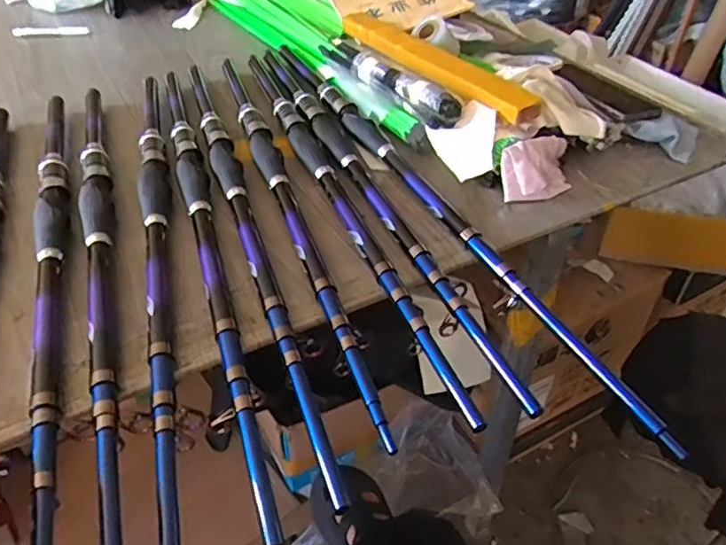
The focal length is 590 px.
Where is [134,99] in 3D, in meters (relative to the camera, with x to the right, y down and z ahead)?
(-0.316, -0.239, 0.811)

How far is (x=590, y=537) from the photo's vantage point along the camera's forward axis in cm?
115.2

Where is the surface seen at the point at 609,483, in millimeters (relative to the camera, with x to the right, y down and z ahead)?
(520, 444, 1237)

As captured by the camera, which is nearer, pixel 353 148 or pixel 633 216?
pixel 353 148

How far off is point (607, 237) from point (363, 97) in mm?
678

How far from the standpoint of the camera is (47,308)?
482 mm

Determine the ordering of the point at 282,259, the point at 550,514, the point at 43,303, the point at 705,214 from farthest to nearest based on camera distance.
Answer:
the point at 550,514, the point at 705,214, the point at 282,259, the point at 43,303

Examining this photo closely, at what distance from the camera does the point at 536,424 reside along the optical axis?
1.233 meters

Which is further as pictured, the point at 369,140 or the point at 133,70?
the point at 133,70

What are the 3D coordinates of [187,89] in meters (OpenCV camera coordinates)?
(-0.239, -0.250, 0.799)

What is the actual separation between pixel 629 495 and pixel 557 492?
5.77 inches

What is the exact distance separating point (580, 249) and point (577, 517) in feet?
1.775

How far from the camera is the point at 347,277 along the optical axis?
20.92 inches

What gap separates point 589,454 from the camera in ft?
4.206

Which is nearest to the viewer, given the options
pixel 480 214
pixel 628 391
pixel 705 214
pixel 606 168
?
pixel 628 391

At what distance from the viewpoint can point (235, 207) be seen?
58.7cm

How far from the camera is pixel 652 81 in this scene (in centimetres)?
139.7

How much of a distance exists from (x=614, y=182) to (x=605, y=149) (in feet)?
0.207

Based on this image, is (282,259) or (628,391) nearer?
(628,391)

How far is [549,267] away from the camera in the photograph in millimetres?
686

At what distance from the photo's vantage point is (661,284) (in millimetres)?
1142

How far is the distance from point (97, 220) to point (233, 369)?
242 mm

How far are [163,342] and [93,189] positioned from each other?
236mm
